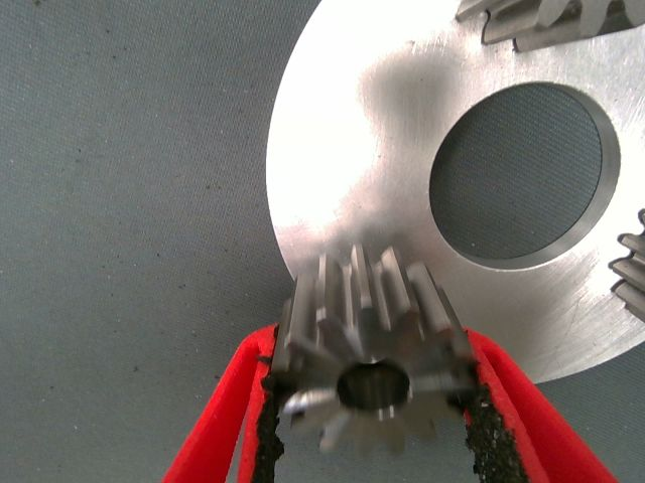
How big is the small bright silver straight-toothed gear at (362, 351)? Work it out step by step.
Actual size ~ 4.1 cm
Endpoints: (319, 264), (404, 434)
Size in pixels = sqrt((404 - 319)**2 + (434 - 264)**2) = 190 px
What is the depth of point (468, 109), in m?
0.100
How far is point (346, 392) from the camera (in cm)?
8.1
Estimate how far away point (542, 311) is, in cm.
12.0
